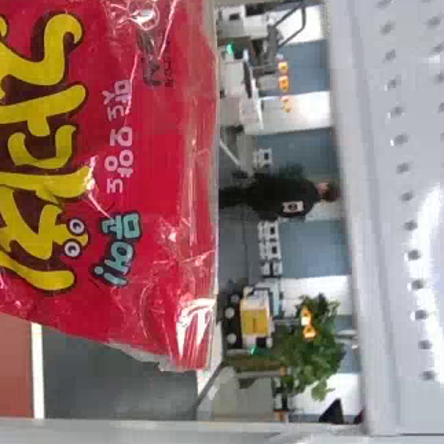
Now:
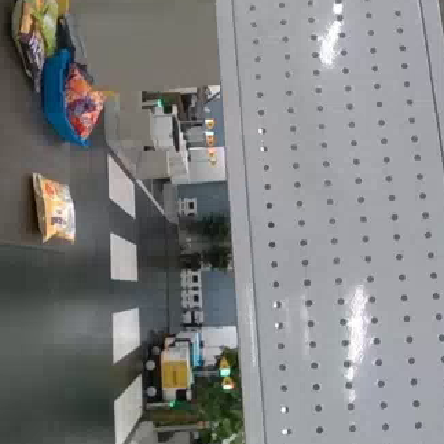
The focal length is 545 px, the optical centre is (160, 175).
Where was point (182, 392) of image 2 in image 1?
[262, 339]
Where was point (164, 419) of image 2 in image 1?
[245, 366]
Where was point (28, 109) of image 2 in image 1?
hidden
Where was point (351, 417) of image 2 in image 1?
out of view
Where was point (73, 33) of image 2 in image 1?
out of view
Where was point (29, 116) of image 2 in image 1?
hidden
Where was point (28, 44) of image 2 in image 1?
out of view
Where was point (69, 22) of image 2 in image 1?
out of view
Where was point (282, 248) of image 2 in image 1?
out of view
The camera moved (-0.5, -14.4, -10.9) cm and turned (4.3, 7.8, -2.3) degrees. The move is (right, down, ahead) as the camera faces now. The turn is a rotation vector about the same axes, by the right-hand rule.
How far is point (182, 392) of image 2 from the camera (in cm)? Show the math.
Same point in image 1: (262, 339)
Lens distortion: small
Without the rotation = (262, 339) rotated by (-4.3, -7.8, 2.3) degrees = (181, 384)
Parallax in y = 384 - 392 = -8 px, too small to triangulate
Depth ≈ 781.3 cm
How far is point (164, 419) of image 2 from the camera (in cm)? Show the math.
Same point in image 1: (245, 366)
Lens distortion: small
Without the rotation = (245, 366) rotated by (-4.3, -7.8, 2.3) degrees = (163, 413)
Parallax in y = 413 - 419 = -6 px, too small to triangulate
Depth ≈ 756.9 cm
